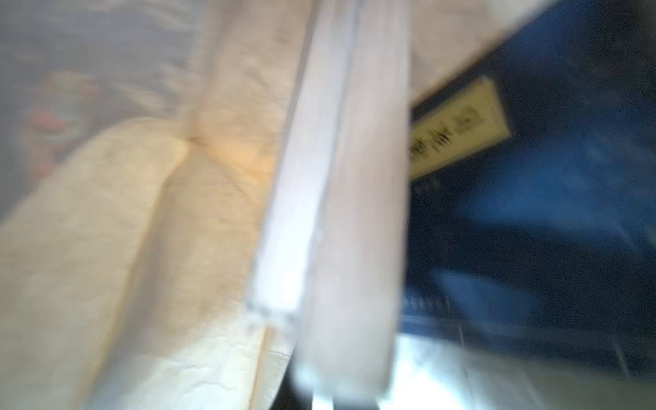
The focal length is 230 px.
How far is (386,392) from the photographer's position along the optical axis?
59mm

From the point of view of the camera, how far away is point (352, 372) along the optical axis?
5.6 centimetres

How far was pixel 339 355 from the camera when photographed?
5.6 centimetres
